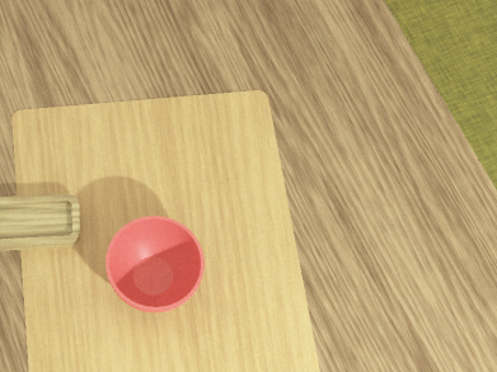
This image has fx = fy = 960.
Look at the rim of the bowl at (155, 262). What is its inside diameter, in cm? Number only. 10.4
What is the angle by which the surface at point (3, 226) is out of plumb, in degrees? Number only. 90
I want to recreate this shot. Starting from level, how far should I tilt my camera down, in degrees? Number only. 66
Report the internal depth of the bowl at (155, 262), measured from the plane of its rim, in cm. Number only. 5.1
